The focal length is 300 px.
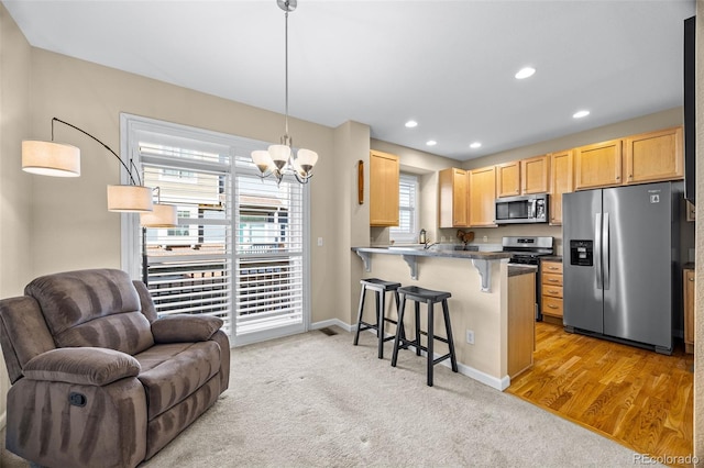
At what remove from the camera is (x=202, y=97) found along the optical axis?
10.4 ft

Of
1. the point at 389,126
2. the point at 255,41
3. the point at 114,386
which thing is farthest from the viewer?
the point at 389,126

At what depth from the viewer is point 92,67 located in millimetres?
2600

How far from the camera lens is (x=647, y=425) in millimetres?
1975

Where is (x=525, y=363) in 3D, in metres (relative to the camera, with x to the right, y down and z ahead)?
(1.59, 1.19, 2.77)

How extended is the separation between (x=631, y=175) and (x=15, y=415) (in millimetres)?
5763

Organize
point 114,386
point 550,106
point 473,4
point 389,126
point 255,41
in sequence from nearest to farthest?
point 114,386
point 473,4
point 255,41
point 550,106
point 389,126

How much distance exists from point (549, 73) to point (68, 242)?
4.39 m

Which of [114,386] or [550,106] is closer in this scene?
[114,386]

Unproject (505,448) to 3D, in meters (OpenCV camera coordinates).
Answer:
(0.90, 1.26, 1.77)

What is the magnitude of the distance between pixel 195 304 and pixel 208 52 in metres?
2.34

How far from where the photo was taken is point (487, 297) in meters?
2.54

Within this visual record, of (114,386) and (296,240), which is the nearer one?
(114,386)

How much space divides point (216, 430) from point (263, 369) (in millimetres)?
863

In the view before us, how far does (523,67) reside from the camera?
2641 mm

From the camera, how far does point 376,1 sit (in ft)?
6.26

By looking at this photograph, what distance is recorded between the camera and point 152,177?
2891mm

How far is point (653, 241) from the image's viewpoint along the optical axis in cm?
316

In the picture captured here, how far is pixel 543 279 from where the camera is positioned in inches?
166

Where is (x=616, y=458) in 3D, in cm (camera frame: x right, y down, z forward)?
(148, 126, 169)

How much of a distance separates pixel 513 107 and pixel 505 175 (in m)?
1.71

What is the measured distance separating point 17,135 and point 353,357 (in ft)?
10.6
